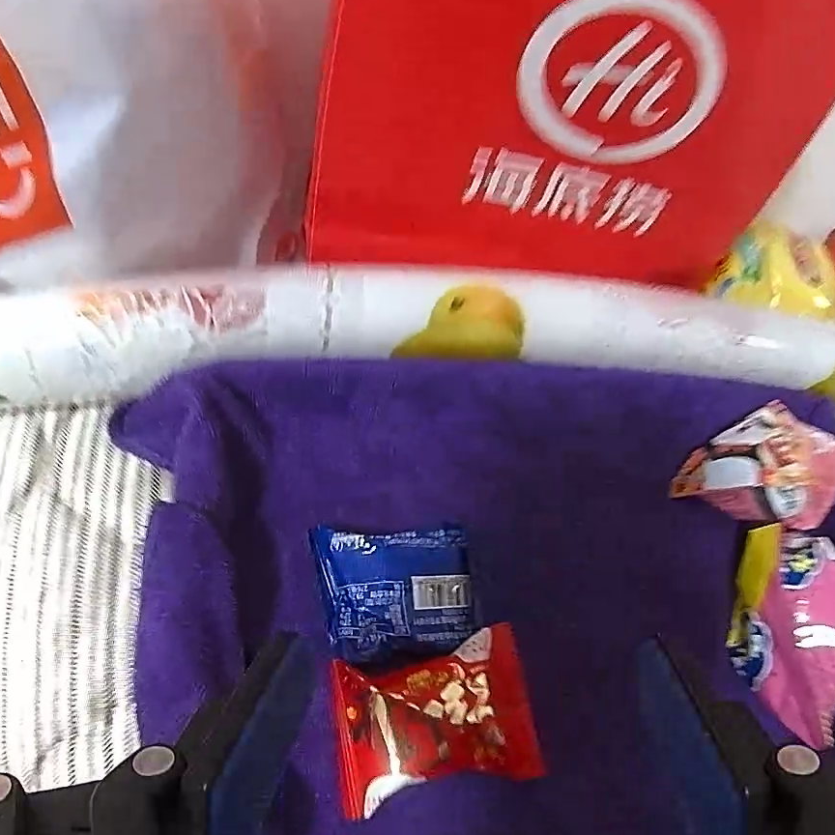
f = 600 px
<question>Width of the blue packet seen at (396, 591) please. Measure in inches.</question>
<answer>2.1 inches</answer>
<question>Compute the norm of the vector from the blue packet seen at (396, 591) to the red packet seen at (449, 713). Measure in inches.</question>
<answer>1.8 inches</answer>
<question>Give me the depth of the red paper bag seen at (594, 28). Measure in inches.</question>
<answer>6.5 inches</answer>
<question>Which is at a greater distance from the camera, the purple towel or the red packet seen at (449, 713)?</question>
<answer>the purple towel</answer>
